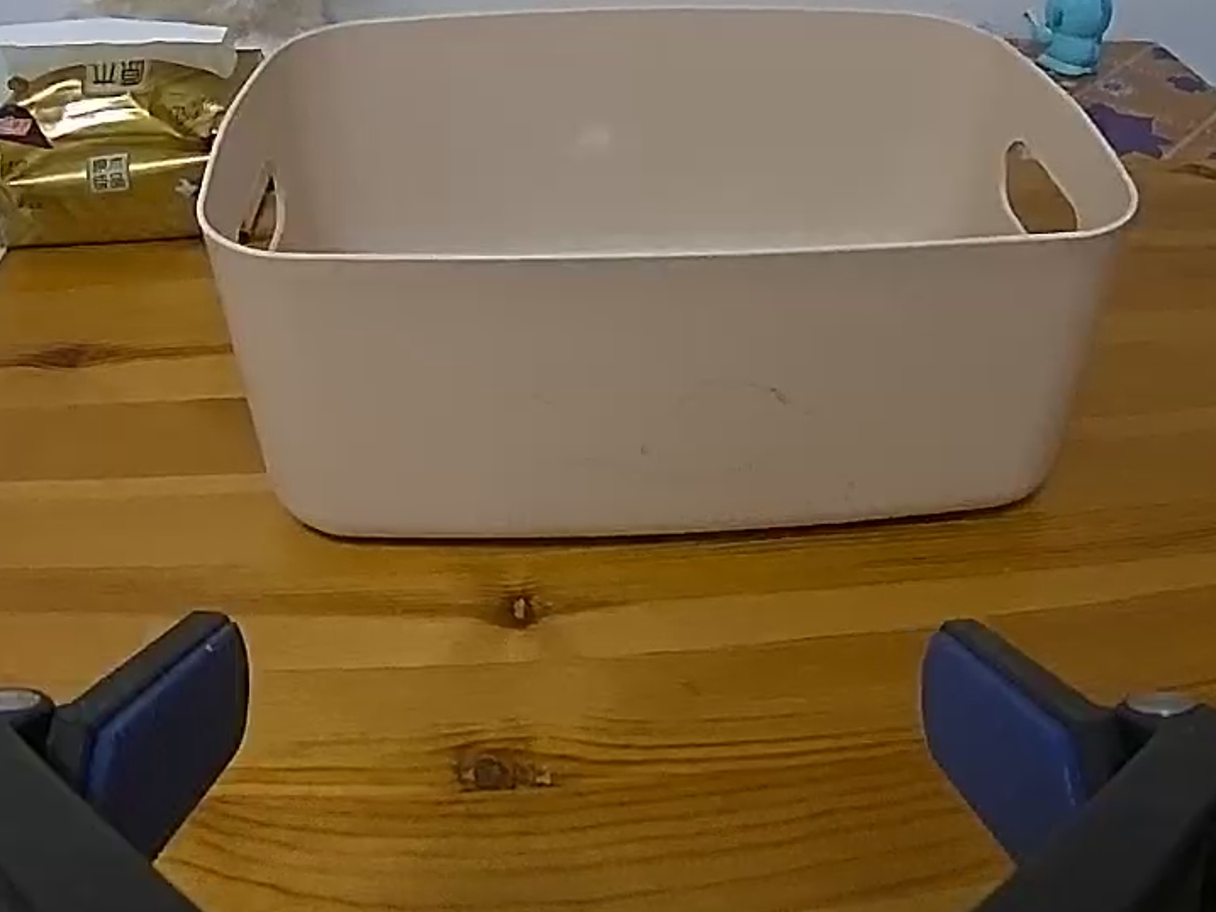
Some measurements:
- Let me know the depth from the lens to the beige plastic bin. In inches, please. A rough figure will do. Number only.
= 13
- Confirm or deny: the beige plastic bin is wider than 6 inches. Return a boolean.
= true
